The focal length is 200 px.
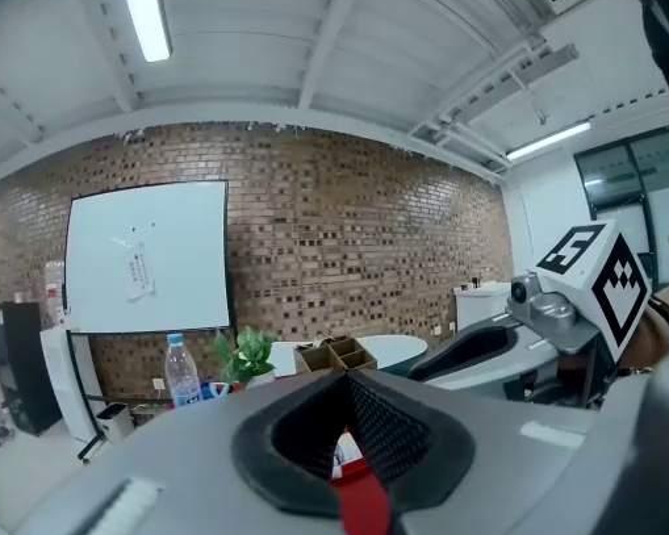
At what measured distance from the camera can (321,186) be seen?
5.582 ft

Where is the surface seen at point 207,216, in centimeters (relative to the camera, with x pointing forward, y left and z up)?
(109.7, 78.3, 31.8)

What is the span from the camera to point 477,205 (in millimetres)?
2497

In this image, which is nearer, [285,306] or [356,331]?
[285,306]

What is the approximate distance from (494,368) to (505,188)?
4392mm

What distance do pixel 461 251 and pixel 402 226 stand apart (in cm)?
99.0

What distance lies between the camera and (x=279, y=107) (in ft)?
5.356

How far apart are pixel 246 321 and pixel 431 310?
71.74 inches

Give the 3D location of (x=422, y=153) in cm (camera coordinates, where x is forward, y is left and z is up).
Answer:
(217.2, -108.7, 145.0)

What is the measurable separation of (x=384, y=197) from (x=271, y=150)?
1.154 meters

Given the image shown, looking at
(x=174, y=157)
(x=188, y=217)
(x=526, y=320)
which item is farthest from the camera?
(x=174, y=157)

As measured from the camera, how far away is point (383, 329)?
1770mm

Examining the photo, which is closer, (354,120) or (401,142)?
(354,120)

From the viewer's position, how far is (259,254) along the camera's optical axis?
4.859 feet

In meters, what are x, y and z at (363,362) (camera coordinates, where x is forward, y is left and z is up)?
(0.572, -0.088, -0.294)

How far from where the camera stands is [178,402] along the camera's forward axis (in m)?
0.302

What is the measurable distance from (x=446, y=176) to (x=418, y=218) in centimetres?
92.9

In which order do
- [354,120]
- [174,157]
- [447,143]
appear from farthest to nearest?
[447,143] → [354,120] → [174,157]

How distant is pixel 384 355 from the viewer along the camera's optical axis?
1203mm

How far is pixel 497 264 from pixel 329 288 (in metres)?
2.770

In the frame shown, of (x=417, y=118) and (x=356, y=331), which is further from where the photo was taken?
(x=417, y=118)

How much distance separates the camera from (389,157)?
6.565 ft

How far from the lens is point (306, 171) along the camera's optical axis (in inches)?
65.81
